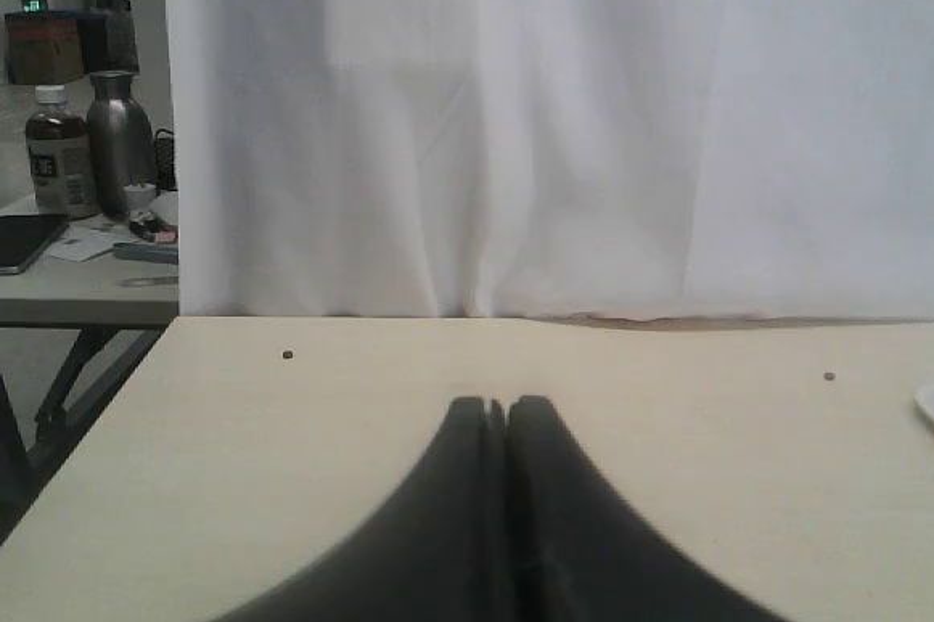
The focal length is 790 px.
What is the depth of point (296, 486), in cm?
48.6
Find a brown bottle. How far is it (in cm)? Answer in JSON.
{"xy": [55, 134], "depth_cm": 95.4}
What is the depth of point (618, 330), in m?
0.706
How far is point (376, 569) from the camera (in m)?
0.069
